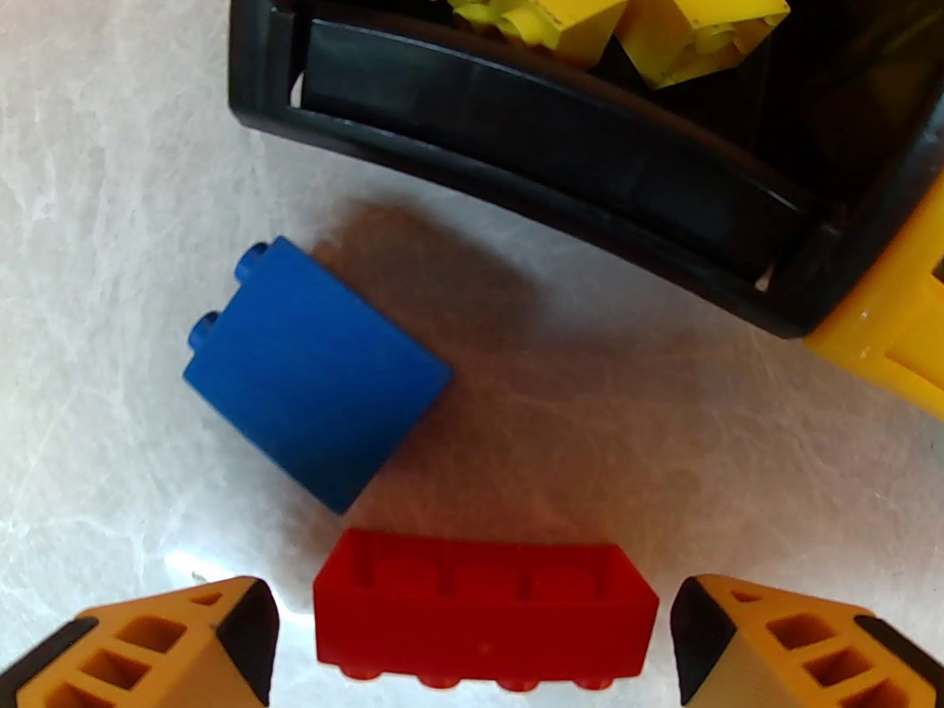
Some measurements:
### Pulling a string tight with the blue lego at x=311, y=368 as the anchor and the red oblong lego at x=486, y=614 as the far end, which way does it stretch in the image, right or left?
right

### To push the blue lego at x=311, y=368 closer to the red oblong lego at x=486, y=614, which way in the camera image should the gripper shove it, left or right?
right

